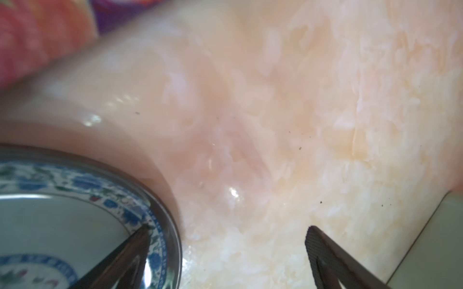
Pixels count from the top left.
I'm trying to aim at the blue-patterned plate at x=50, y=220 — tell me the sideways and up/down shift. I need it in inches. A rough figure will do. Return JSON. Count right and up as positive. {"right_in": -3, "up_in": 1}
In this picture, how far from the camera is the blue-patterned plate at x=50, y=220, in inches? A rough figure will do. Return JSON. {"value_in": 3}
